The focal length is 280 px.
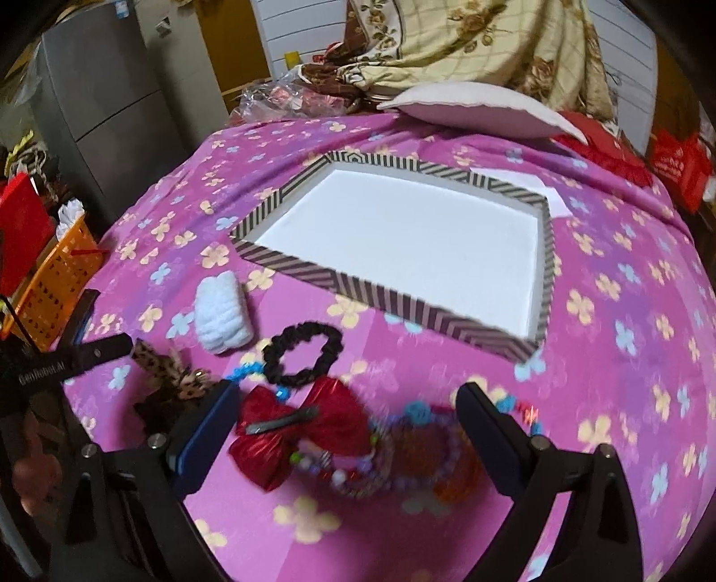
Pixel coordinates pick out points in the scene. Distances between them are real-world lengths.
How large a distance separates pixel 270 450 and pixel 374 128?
0.600 meters

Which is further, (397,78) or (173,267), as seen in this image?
(397,78)

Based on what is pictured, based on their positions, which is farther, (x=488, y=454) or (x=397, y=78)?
(x=397, y=78)

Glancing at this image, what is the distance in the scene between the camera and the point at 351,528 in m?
0.143

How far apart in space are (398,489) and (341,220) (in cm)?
29.6

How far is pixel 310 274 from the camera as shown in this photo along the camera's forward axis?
0.837 feet

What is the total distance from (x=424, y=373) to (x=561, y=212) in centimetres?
36.0

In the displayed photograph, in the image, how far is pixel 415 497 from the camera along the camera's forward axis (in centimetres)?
15.2

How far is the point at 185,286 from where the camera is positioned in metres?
0.300

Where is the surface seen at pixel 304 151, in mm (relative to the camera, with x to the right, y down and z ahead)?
(-76, -284, 443)

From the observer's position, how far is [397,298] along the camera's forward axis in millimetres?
214

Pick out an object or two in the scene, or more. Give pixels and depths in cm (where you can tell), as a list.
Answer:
- black scrunchie (302, 353): 23.1 cm
- red bow clip (304, 425): 16.6 cm
- white fluffy scrunchie (222, 313): 21.9 cm
- red bag (680, 165)
- white pillow (474, 109): 36.8 cm
- blanket (470, 40)

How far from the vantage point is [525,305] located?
0.751 ft

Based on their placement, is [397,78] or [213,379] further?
[397,78]

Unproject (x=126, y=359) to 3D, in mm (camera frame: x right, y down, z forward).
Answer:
(-262, 63, 246)

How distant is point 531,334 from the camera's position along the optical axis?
0.199m

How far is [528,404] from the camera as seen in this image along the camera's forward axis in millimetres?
174

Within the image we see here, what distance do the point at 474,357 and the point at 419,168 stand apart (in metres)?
0.265
